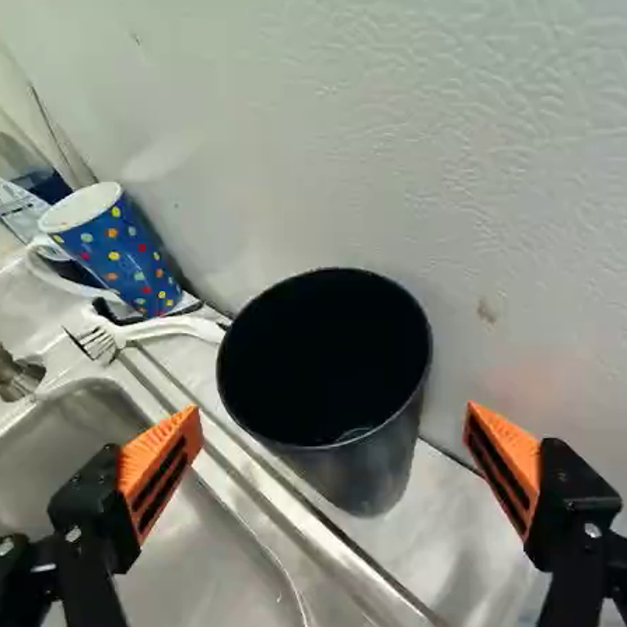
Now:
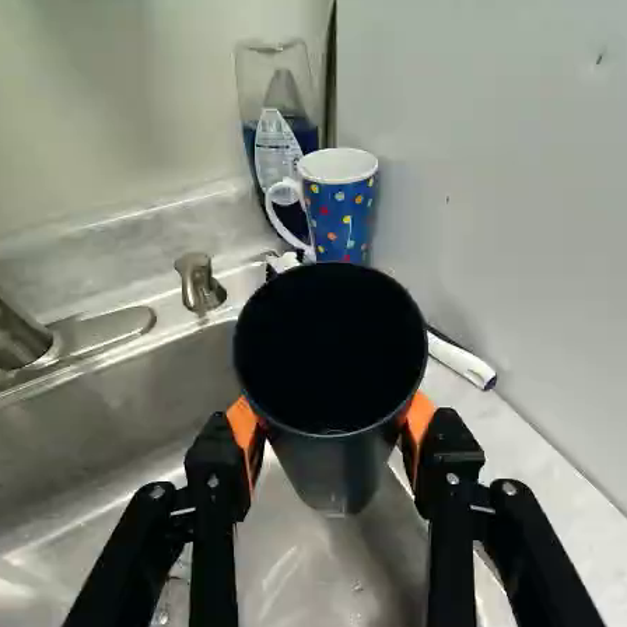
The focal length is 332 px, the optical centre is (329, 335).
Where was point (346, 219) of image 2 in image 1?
[112, 255]
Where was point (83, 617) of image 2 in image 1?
on the gripper
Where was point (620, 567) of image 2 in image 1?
[427, 495]
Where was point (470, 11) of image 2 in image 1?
[64, 30]
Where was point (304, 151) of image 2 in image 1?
[52, 203]
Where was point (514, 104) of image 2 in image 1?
[136, 103]
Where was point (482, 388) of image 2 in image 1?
hidden
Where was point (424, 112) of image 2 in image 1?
[110, 132]
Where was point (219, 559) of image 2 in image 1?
on the gripper
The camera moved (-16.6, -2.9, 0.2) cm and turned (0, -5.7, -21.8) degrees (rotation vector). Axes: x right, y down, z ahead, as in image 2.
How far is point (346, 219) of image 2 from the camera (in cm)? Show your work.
Same point in image 1: (112, 255)
Lens distortion: small
Corrected for the turn = (112, 255) rotated by (0, 5.7, 21.8) degrees = (198, 194)
Disparity in x = 198 - 346 = -148 px
Pixels from centre = 198 - 329 = -131 px
Depth = (focal length * move right - pixels from centre * move ahead) / disparity = (332 * (-16.6) - (-131) * 0.2) / (-148) = (-5511.2 - (-26.2)) / (-148) = -5485 / (-148) = 37.1 cm
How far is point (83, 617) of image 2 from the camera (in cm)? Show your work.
Same point in image 1: it moves with the camera, so can't triangulate
Depth by eye: about 8.1 cm
